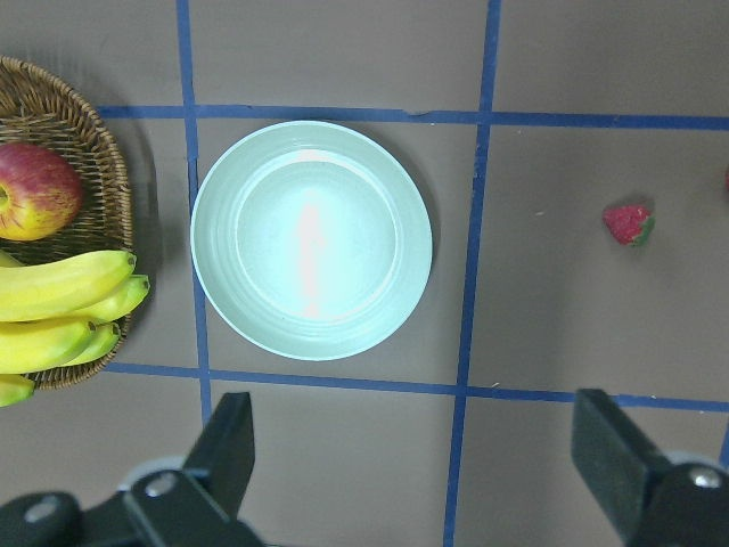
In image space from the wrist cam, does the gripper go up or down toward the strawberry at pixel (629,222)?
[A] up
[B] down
A
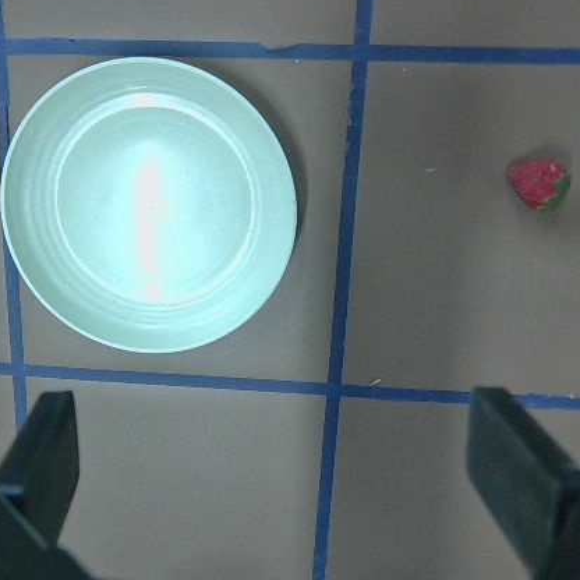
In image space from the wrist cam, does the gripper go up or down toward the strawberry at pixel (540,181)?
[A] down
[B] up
B
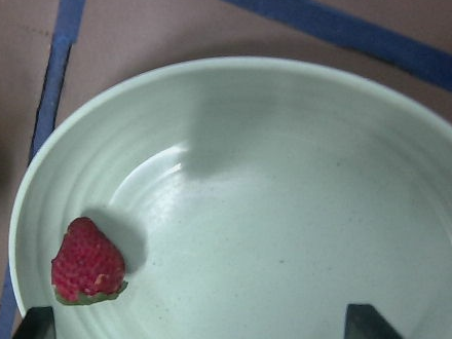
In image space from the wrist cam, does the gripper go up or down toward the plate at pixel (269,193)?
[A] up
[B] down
A
